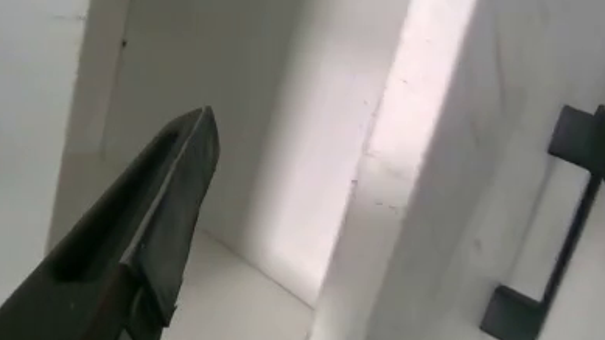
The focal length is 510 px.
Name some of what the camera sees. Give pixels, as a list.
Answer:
- black drawer handle (512, 317)

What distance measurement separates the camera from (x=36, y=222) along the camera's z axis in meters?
0.23

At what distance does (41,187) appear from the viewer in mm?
225

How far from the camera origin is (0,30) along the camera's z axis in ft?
0.63

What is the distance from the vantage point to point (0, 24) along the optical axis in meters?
0.19

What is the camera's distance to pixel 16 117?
207mm
